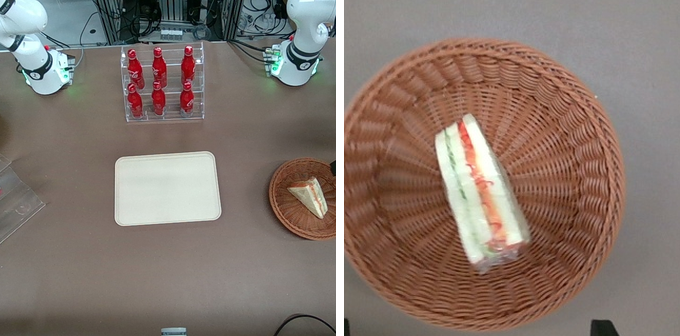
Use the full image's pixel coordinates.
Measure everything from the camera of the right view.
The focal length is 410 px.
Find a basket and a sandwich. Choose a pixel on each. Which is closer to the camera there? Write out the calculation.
Basket: pixel (569, 132), depth: about 42.3 cm
Sandwich: pixel (480, 195), depth: about 35.6 cm
Compare the depths: 35.6 < 42.3
Closer to the camera: sandwich
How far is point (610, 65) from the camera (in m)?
0.43
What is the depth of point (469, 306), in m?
0.44
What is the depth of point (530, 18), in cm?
42.0
